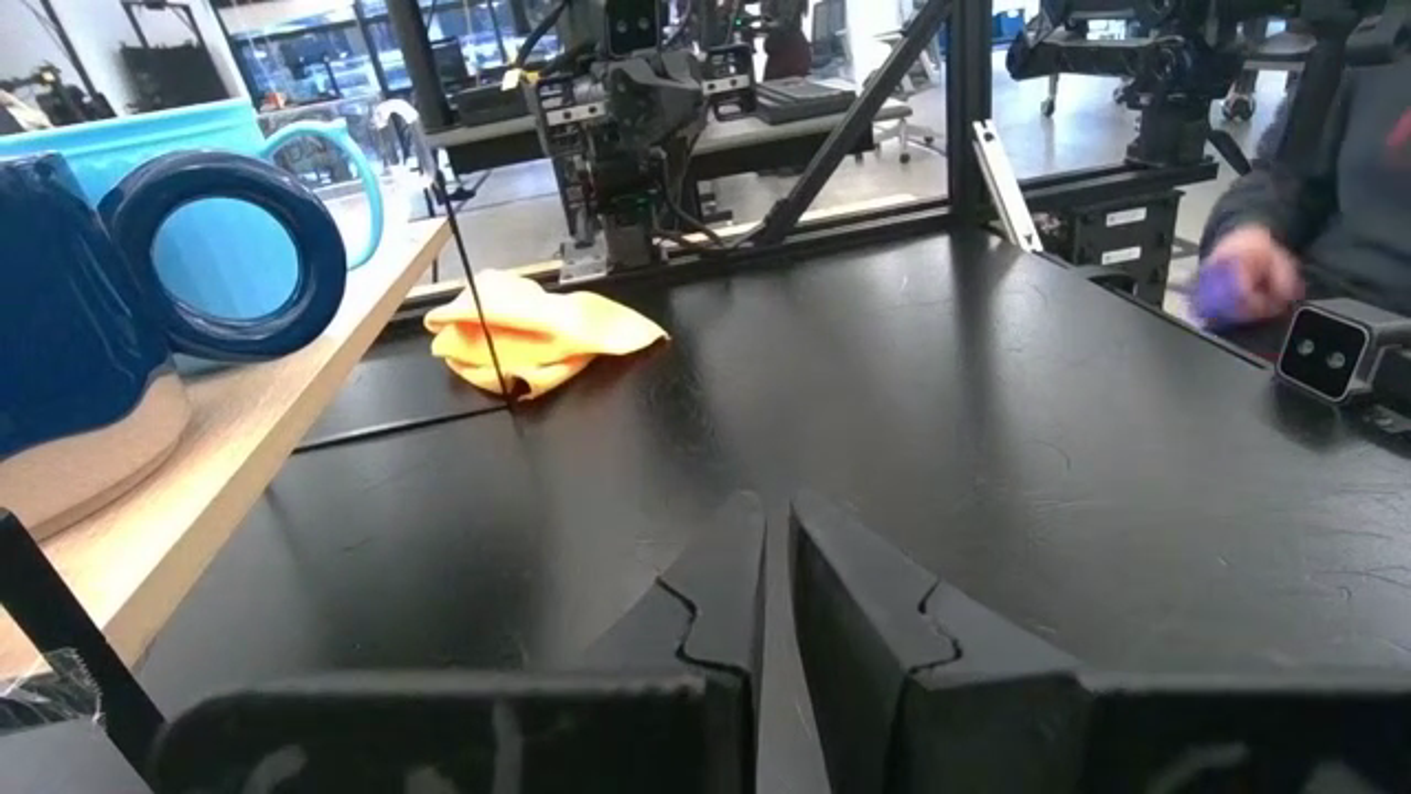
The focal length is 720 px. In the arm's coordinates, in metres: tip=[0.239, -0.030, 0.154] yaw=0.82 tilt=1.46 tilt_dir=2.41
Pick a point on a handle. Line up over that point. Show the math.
Handle: pixel (184, 177)
Spot straight below the gripper: below the image
Offset right in the image ~ -0.156 m
Offset up in the image ~ 0.121 m
Image right, in the arm's axes = (cos(yaw), sin(yaw)) = (cos(0.82), sin(0.82)) = (0.682, 0.731)
Image up, in the arm's axes = (-sin(yaw), cos(yaw)) = (-0.731, 0.682)
Move = offset right * image right + offset up * image up = -0.156 * (0.682, 0.731) + 0.121 * (-0.731, 0.682) = (-0.195, -0.032) m
Goal = tip + move = (0.239, -0.030) + (-0.195, -0.032) = (0.044, -0.062) m
Distance to move = sqrt((-0.195)**2 + (-0.032)**2) = 0.198 m
Lined up already (within 0.02 m)? 0.198 >= 0.02, so no
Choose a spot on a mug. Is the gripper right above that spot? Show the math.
Mug: pixel (95, 327)
Spot straight below the gripper: below the image
Offset right in the image ~ -0.168 m
Offset up in the image ~ 0.083 m
Image right, in the arm's axes = (cos(yaw), sin(yaw)) = (cos(0.82), sin(0.82)) = (0.682, 0.731)
Image up, in the arm's axes = (-sin(yaw), cos(yaw)) = (-0.731, 0.682)
Move = offset right * image right + offset up * image up = -0.168 * (0.682, 0.731) + 0.083 * (-0.731, 0.682) = (-0.175, -0.066) m
Goal = tip + move = (0.239, -0.030) + (-0.175, -0.066) = (0.064, -0.096) m
Distance to move = sqrt((-0.175)**2 + (-0.066)**2) = 0.187 m
Lined up (within 0.02 m)? 0.187 >= 0.02, so no
